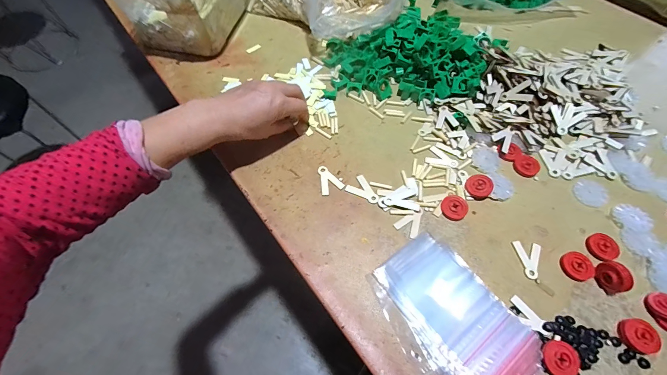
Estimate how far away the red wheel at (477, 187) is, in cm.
39.4
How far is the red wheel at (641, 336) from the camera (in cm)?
30.8
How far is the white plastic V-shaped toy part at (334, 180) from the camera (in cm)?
40.5
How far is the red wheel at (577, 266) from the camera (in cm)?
34.4
